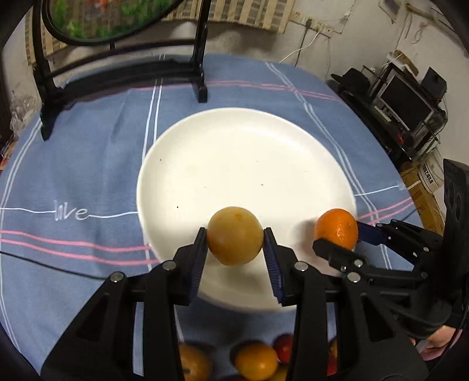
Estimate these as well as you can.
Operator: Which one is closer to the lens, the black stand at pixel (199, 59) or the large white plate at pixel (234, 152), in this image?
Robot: The large white plate
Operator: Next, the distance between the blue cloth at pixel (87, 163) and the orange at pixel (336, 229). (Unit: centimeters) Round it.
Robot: Approx. 30 cm
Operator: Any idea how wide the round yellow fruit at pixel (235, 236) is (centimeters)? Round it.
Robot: Approx. 3 cm
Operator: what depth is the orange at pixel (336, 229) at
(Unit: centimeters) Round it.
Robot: Approx. 14 cm
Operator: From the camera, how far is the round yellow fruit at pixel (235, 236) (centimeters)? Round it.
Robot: Approx. 10 cm
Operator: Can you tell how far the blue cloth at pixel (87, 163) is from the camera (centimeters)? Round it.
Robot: Approx. 18 cm
